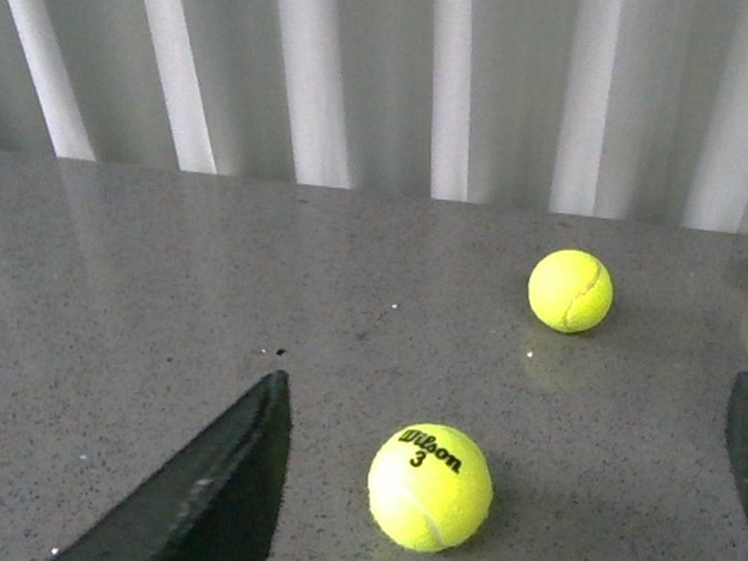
The ball near <431, 490> lies to the gripper's left.
Along where the gripper points, the separation between its tips and the ball near <431, 490> is 16.6 centimeters.
Aiming the end effector at the ball near <431, 490> requires, in the camera image, a move down.
